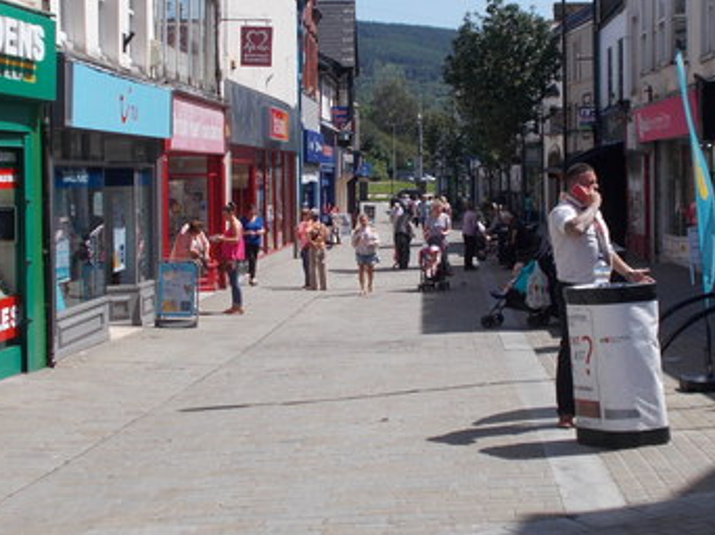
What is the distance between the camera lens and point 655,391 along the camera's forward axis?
342 inches

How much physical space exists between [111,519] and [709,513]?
10.9 feet

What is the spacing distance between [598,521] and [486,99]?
4558 centimetres

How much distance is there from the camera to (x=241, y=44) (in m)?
28.2

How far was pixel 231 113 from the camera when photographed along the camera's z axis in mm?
27419

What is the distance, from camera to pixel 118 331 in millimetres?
17746

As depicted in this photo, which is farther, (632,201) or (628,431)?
(632,201)

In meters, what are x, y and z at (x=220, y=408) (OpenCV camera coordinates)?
(-1.20, 1.24, 11.36)

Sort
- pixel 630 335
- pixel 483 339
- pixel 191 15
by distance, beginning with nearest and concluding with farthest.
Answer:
pixel 630 335
pixel 483 339
pixel 191 15

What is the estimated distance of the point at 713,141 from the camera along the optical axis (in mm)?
26196

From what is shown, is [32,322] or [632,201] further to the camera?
[632,201]

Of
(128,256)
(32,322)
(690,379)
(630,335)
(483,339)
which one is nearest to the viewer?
(630,335)

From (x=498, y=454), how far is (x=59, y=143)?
887 centimetres

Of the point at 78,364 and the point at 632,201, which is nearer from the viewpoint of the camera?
the point at 78,364

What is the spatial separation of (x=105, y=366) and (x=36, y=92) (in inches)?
121

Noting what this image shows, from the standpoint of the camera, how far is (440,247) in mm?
24960

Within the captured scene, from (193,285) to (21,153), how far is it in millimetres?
5392

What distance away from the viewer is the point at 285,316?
20216 millimetres

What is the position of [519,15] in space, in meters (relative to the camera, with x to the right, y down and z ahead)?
(6.41, -9.97, 50.60)

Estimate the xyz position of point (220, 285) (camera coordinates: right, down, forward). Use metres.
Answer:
(-2.77, 0.36, 26.08)

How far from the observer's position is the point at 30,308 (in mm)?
13467

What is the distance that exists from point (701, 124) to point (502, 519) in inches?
800

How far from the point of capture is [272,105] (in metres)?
34.6
